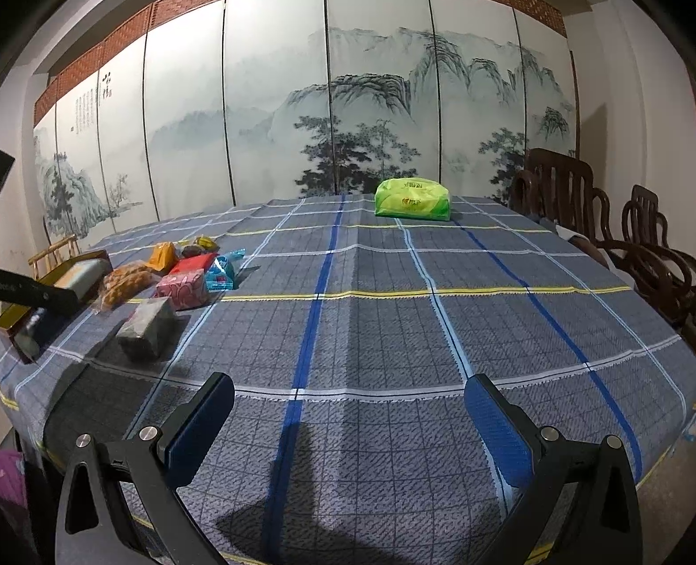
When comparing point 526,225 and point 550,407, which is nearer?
point 550,407

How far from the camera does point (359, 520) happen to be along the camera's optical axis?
0.081 metres

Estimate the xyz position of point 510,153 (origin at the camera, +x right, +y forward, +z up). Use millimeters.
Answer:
(823, 1095, 665)

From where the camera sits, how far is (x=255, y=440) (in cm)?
11.9

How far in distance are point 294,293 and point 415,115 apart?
3.741ft

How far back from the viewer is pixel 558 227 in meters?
0.767

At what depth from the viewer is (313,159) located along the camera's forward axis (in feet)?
3.593

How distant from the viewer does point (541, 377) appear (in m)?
0.139

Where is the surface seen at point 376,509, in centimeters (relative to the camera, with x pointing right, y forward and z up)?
(1.2, 8.5, -9.6)

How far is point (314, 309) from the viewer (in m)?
0.228

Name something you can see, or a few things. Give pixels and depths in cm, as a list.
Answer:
- painted folding screen (302,119): 100.9 cm
- checked tablecloth (370,331): 19.7 cm
- green tissue pack (413,198): 44.8 cm

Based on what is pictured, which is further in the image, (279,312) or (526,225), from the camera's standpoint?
(526,225)

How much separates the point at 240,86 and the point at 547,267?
4.293 feet

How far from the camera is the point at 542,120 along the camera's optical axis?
3.238 ft

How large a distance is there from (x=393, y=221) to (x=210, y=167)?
1.080 m

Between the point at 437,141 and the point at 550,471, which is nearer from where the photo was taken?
the point at 550,471

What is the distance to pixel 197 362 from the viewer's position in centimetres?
17.1

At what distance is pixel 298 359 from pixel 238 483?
0.303 feet
